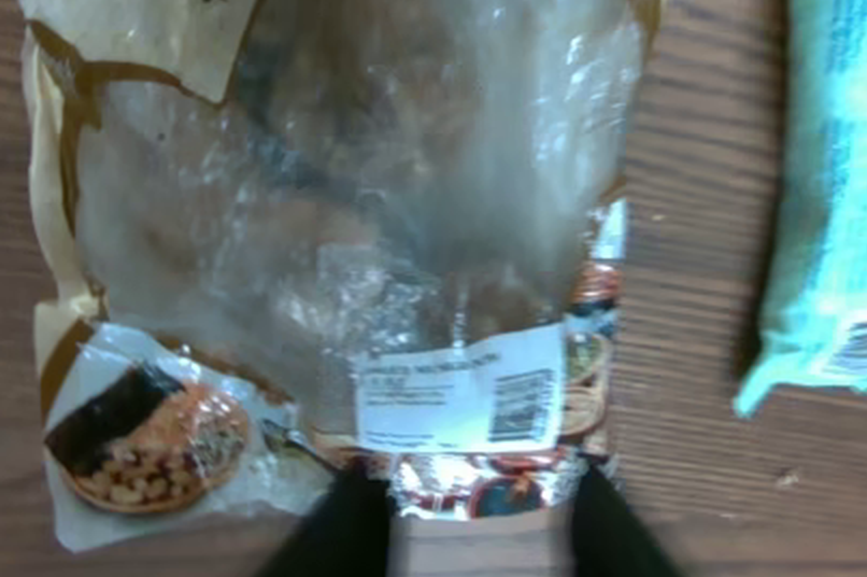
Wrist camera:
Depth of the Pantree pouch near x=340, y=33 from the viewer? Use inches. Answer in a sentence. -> The camera is 4.8 in from the Pantree pouch near x=340, y=33.
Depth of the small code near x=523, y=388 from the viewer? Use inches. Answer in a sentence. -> The camera is 6.5 in from the small code near x=523, y=388.
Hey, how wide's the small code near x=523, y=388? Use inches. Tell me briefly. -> Best guess: 0.5 in.
